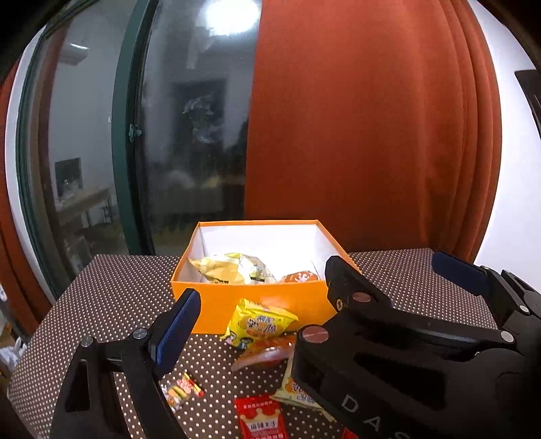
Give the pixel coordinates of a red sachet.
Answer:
[260,419]

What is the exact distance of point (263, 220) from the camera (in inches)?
17.63

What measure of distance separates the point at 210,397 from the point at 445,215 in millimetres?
743

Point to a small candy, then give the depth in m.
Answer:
[187,389], 0.181 m

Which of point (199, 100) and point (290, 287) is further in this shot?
point (199, 100)

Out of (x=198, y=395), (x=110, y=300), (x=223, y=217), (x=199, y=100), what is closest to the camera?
(x=198, y=395)

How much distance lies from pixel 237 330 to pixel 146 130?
579mm

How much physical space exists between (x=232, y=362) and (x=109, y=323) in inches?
8.88

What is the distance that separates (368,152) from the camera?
42.2 cm

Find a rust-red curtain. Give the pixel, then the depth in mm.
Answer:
(355, 135), 403 mm

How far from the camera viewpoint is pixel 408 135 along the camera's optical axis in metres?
0.406

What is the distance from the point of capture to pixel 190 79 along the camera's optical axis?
0.413 metres

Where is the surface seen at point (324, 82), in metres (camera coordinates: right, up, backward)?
(0.107, 0.333, -0.345)

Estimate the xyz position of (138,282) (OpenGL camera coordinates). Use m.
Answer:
(-0.280, -0.092, -0.351)

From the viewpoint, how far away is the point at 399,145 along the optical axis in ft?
1.371

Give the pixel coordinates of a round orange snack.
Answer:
(301, 277)

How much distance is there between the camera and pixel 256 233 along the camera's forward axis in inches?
16.62

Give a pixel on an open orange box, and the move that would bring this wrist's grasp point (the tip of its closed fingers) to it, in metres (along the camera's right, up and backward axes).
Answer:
(206, 304), offset (-0.085, -0.050, -0.111)

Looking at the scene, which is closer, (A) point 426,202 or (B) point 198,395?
(B) point 198,395

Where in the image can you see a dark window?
[189, 135]

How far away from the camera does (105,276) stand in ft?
1.139

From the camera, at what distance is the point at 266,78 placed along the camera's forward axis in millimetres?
327

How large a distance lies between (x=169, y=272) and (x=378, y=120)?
1.920 ft
